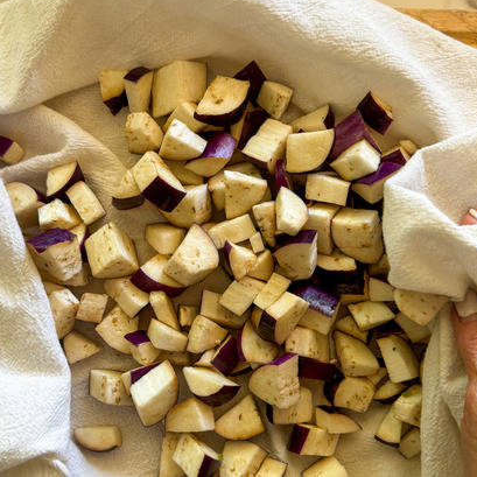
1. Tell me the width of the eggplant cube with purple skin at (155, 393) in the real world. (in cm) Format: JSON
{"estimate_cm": 2.0}
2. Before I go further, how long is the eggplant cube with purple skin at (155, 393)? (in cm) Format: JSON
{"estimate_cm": 2.8}
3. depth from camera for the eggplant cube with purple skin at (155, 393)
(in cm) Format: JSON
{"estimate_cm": 41.9}
